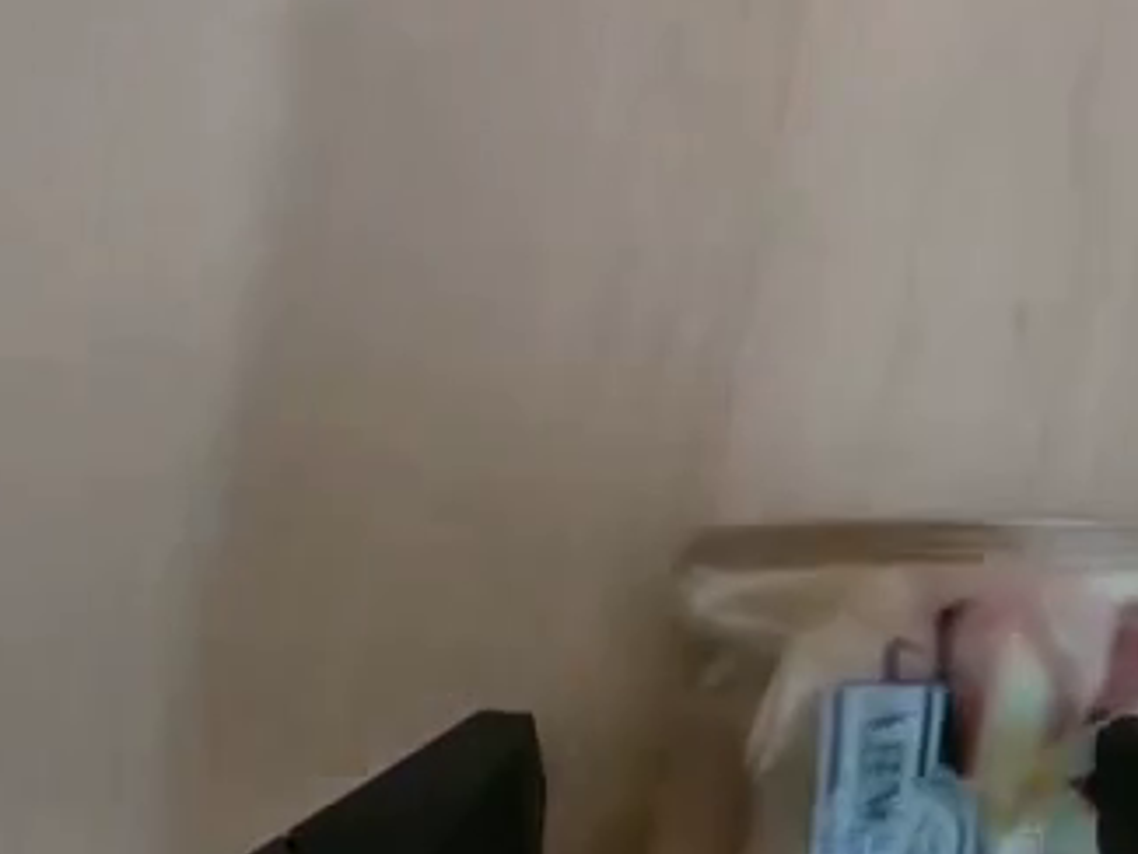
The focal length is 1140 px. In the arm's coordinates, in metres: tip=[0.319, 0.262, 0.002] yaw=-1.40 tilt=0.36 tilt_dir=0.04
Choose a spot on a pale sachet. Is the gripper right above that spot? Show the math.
Pale sachet: pixel (1020, 827)
Going straight down, the gripper lands at: (816, 733)
Gap right in the image ≈ 0.021 m
Gap up in the image ≈ -0.010 m
Image right, in the arm's axes = (cos(yaw), sin(yaw)) = (cos(-1.40), sin(-1.40)) = (0.170, -0.985)
Image up, in the arm's axes = (-sin(yaw), cos(yaw)) = (0.985, 0.170)
Move = gap right × image right + gap up × image up = 0.021 × (0.170, -0.985) + (-0.010) × (0.985, 0.170) = (-0.006, -0.022) m
Target = tip + move = (0.319, 0.262) + (-0.006, -0.022) = (0.313, 0.240) m
Distance to move = √((-0.006)² + (-0.022)²) = 0.023 m
Lined up (within 0.02 m)? 0.023 ≥ 0.02, so no
